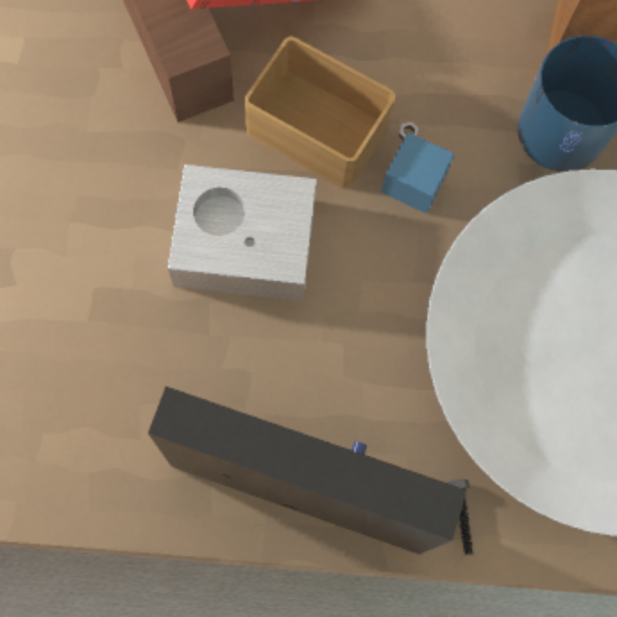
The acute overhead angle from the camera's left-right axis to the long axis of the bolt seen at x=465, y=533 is 84 deg.
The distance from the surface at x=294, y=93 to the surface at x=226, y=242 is 147 millimeters.
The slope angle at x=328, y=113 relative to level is 0 deg.
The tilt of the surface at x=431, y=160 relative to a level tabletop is 0 deg.
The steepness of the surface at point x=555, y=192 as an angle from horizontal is 42 deg.
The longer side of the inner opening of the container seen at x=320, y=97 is 87 millimeters.
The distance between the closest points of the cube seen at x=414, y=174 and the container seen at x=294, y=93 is 18 millimeters.
